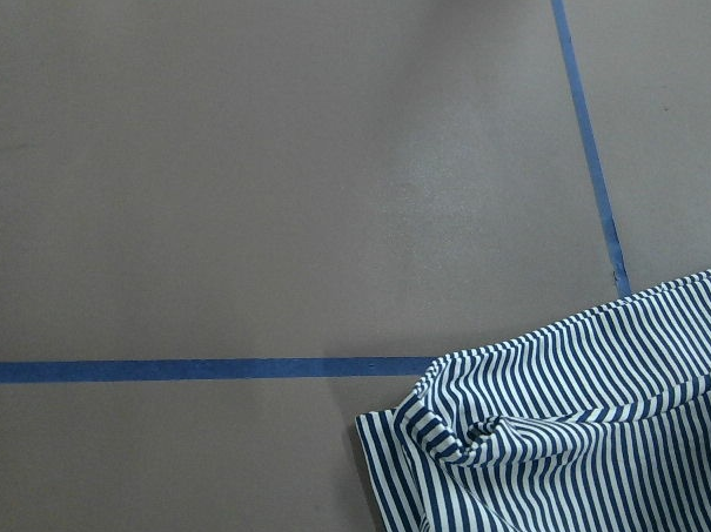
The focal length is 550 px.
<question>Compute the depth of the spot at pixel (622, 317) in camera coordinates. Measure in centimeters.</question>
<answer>33.1 centimeters.</answer>
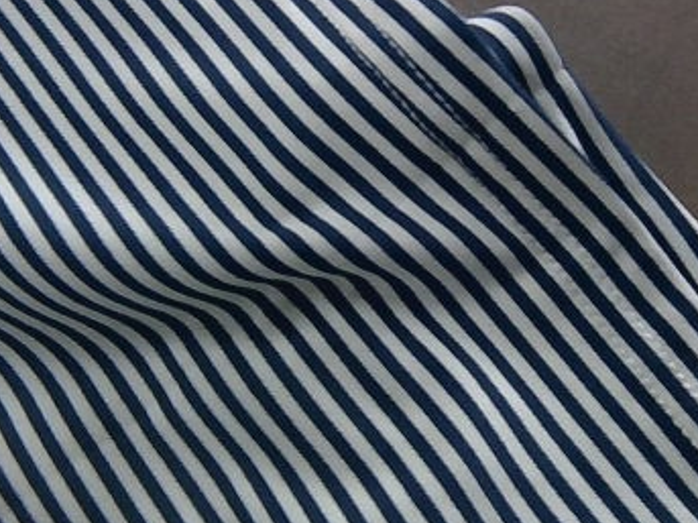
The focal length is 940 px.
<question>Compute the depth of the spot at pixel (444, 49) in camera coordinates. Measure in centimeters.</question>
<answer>19.8 centimeters.</answer>
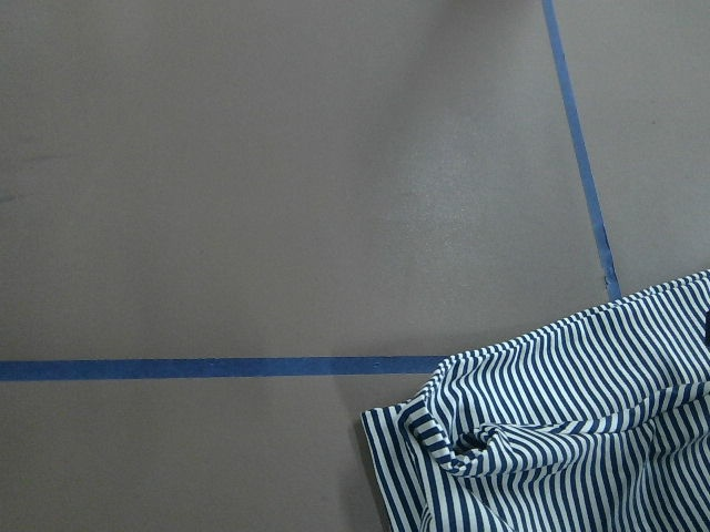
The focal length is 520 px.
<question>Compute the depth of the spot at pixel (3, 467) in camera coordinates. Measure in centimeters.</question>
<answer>23.9 centimeters.</answer>
